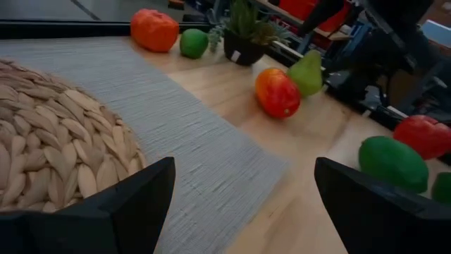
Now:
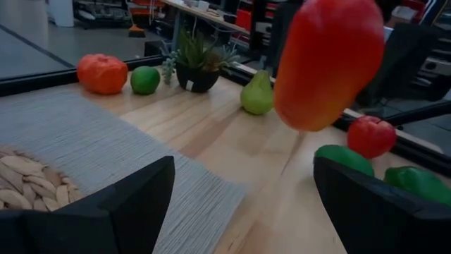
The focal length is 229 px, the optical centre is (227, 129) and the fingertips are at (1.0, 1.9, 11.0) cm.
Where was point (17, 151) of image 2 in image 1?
[78, 88]
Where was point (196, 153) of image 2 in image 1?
[239, 122]
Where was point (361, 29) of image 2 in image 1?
out of view
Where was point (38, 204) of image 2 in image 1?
[96, 138]
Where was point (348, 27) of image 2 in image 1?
out of view
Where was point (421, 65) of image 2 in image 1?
out of view
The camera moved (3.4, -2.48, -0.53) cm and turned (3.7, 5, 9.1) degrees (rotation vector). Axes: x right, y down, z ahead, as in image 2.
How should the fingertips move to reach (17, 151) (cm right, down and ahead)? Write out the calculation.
In image 1: (78, 88)
Lens distortion: small
Corrected for the turn = (78, 88) rotated by (-3.7, -5, -9.1) degrees = (45, 128)
Parallax in x = 45 - 17 = 28 px
Pixels from centre = 45 - 227 = -182 px
Depth = (focal length · move right - pixels from centre · move ahead) / parallax = (229 · 3.4 - (-182) · (-0.53)) / 28 = (778.6 - 96.46) / 28 = 682.14 / 28 = 24.4 cm
Right of the camera ≈ -22.7 cm
Down from the camera ≈ 2.4 cm
From the fingertips = (right, down, depth) - fingertips = (-22.7, 2.4, 24.4) - (1.0, 1.9, 11.0) = (-23.7, 0.5, 13.4) cm
If I closed now, would that point be between the fingertips? no
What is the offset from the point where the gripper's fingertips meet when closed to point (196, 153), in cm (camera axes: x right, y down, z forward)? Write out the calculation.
In image 1: (239, 122)
Lens distortion: small
Corrected for the turn = (239, 122) rotated by (-3.7, -5, -9.1) degrees = (219, 137)
Parallax in x = 219 - 196 = 23 px
Pixels from centre = 219 - 227 = -8 px
Depth = (focal length · move right - pixels from centre · move ahead) / parallax = (229 · 3.4 - (-8) · (-0.53)) / 23 = (778.6 - 4.24) / 23 = 774.36 / 23 = 33.7 cm
Right of the camera = (x - centre x) · depth / focal length = (196 - 227) · 33.7 / 229 = -4.6 cm
Down from the camera = (y - centre y) · depth / focal length = (153 - 129) · 33.7 / 229 = 3.5 cm
From the fingertips = (right, down, depth) - fingertips = (-4.6, 3.5, 33.7) - (1.0, 1.9, 11.0) = (-5.6, 1.6, 22.7) cm
If I closed now, would that point be between the fingertips? no
